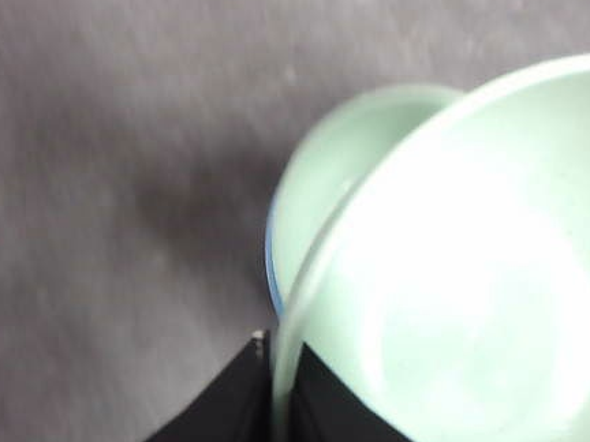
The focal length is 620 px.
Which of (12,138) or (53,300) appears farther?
(12,138)

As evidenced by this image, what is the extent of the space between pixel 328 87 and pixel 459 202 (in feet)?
0.77

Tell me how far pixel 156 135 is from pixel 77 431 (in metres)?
0.16

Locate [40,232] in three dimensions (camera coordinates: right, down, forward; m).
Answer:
(-0.128, 0.006, 0.309)

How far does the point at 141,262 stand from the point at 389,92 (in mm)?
180

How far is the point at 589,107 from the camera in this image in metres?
0.14

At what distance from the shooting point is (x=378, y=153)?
1.015 feet

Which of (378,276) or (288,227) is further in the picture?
(288,227)

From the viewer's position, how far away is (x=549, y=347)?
0.534 ft

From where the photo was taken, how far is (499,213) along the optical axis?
0.502 feet

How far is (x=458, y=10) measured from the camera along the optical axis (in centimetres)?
40.8

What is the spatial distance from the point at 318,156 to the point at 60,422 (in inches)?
6.76

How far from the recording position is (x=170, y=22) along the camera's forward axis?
0.36 m

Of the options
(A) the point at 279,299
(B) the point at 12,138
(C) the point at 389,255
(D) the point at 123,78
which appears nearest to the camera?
(C) the point at 389,255

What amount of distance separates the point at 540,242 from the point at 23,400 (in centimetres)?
23.8

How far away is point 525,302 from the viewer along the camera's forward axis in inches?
6.34

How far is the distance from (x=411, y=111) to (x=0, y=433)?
0.24 meters

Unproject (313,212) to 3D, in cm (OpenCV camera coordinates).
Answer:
(0.9, -0.4, 29.9)

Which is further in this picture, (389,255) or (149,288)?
(149,288)

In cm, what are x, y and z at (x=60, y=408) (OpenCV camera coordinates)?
(-10.9, 8.7, 28.6)

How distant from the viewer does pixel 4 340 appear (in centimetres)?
29.0

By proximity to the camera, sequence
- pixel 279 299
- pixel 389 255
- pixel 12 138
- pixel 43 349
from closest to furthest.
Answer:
pixel 389 255, pixel 279 299, pixel 43 349, pixel 12 138

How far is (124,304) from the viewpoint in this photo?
306mm
